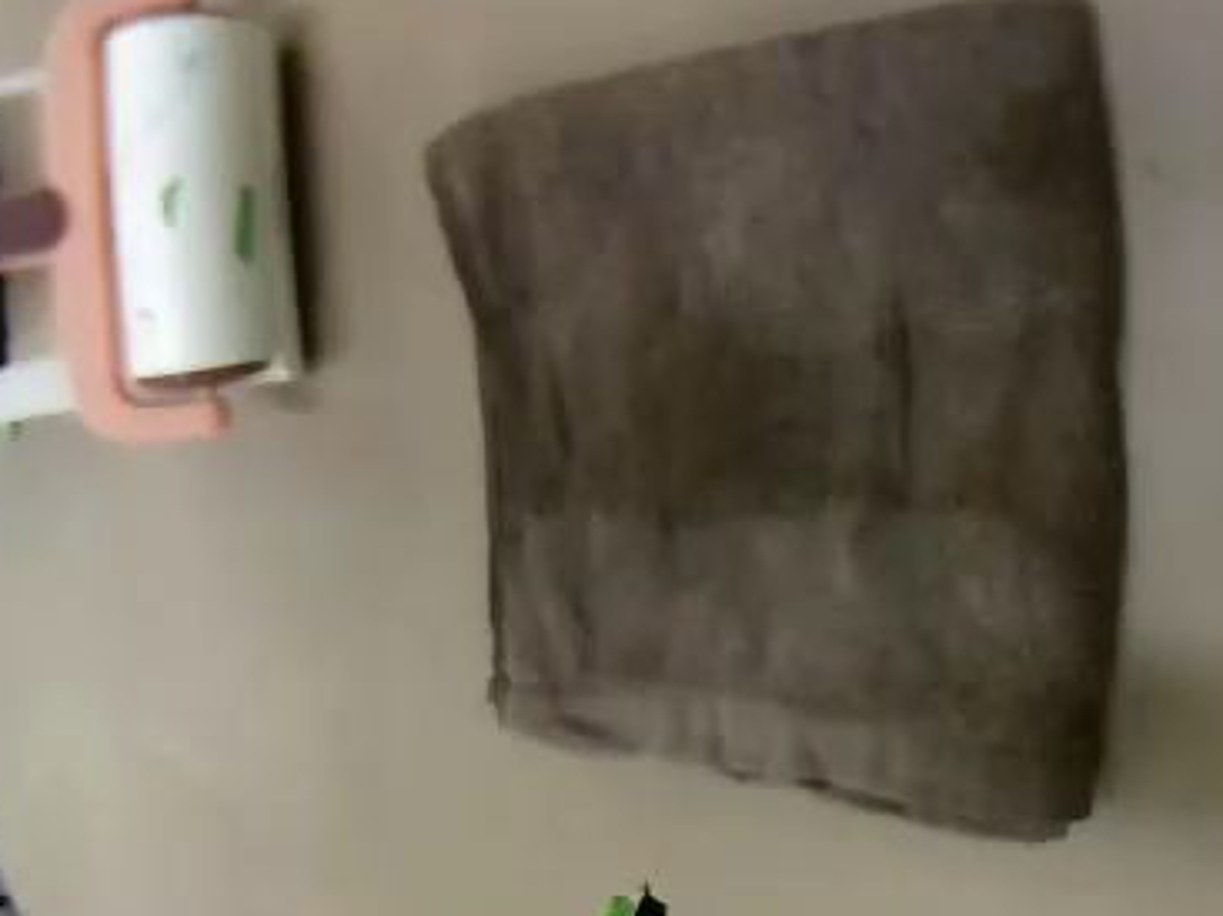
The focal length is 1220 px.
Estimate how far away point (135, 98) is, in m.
0.28
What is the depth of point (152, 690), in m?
0.46
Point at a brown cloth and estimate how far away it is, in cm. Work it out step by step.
Pixel: (790, 285)
Edges: (756, 46), (847, 792)
Size in pixels = √((847 − 756)² + (792 − 46)²) = 752 px
Actual size ≈ 15.6 cm
Depth = focal length × actual size ÷ size in pixels = 1220 × 15.6 ÷ 752 = 25.3 cm
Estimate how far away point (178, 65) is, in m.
0.29
